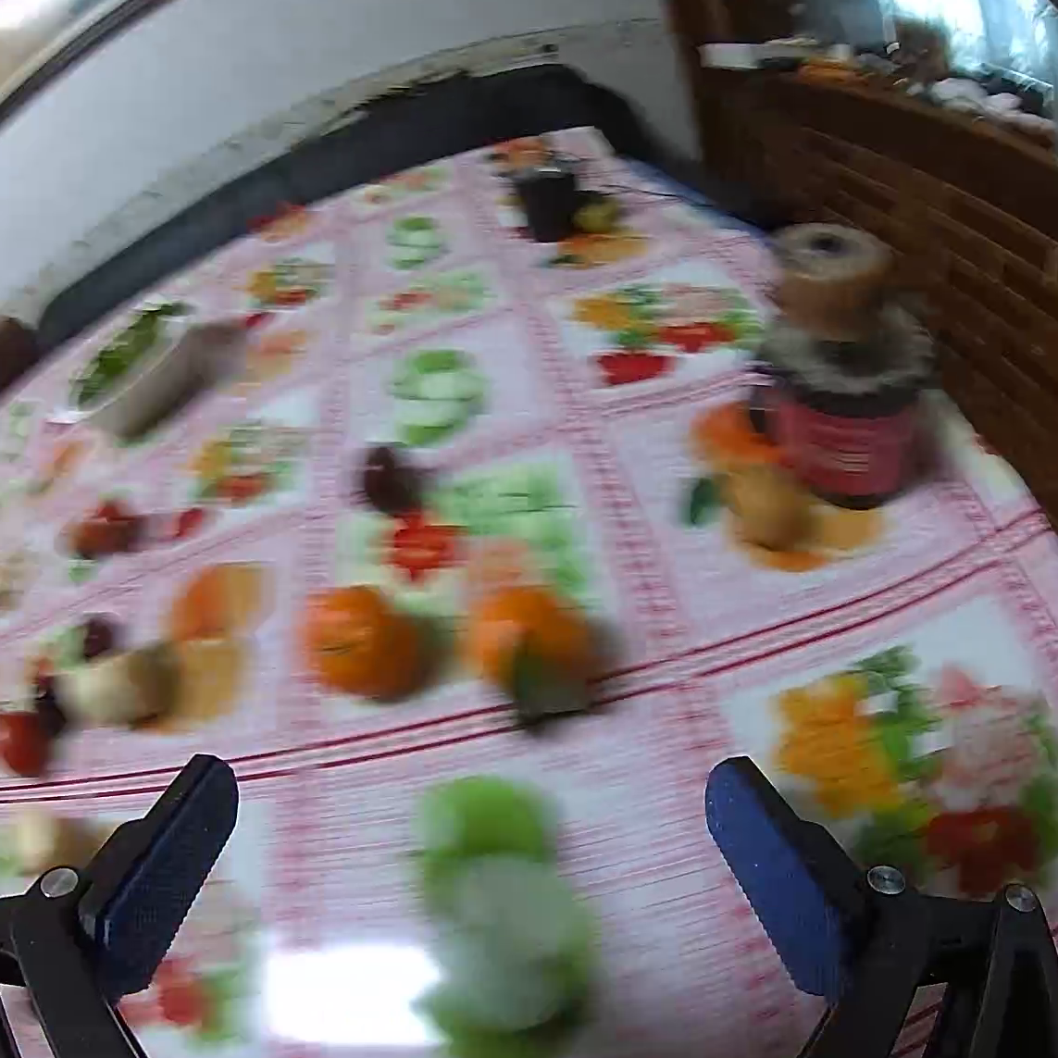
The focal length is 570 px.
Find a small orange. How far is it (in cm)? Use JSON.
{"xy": [363, 646], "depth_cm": 17.0}
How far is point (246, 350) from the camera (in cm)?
40.7
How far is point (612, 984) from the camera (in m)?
0.11
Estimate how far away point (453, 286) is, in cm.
35.7
